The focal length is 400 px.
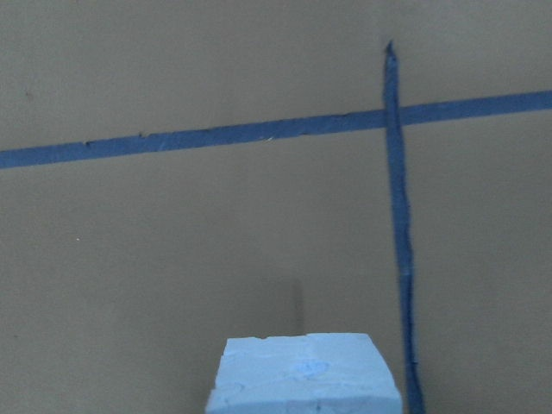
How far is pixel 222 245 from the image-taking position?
0.220 metres

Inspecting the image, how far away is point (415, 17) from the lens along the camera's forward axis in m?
0.220

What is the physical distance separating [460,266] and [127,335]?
186mm

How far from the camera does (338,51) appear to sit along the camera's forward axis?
0.220 meters

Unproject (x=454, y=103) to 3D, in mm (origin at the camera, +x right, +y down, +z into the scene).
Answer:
(97, -58, 219)

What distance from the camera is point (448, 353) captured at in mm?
217

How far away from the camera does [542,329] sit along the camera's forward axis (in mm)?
216

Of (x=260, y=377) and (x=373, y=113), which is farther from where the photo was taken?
(x=373, y=113)

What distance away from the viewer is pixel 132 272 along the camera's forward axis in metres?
0.221

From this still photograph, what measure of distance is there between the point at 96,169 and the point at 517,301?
241 mm

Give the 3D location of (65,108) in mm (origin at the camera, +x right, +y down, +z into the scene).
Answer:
(-117, -56, 222)

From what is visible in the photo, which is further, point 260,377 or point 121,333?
point 121,333

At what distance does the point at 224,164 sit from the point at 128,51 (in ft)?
0.271

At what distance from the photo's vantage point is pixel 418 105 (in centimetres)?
21.9

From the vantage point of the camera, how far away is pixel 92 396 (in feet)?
0.722

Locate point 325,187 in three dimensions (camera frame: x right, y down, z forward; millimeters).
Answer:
(27, -12, 220)

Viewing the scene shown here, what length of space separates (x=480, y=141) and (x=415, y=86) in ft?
0.152

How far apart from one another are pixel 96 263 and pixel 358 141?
0.159 meters

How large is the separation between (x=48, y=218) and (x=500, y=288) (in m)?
0.251

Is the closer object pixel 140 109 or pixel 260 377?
pixel 260 377

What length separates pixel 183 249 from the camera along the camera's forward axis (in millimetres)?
221
